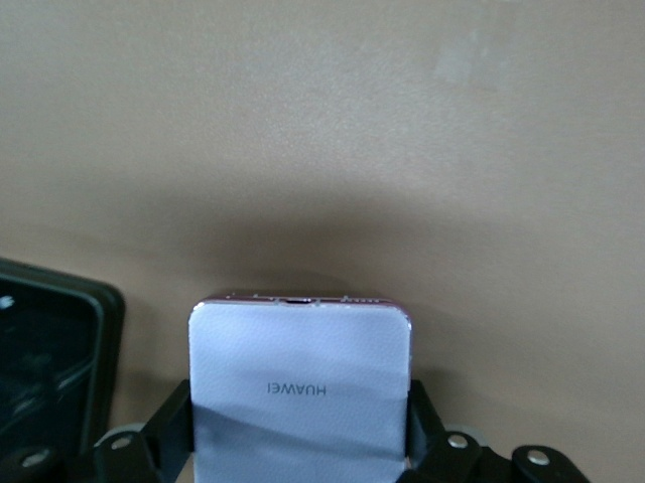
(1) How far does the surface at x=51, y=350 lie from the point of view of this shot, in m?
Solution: Approx. 0.148 metres.
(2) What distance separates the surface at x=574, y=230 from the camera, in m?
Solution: Approx. 0.144 metres.
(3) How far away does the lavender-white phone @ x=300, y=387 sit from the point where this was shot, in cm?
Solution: Approx. 14.5 centimetres.
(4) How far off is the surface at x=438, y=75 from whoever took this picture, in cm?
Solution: Approx. 13.6 centimetres.
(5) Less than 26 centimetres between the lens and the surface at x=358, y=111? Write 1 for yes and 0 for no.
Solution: 1
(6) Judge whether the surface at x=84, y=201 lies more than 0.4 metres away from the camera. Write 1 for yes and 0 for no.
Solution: 0
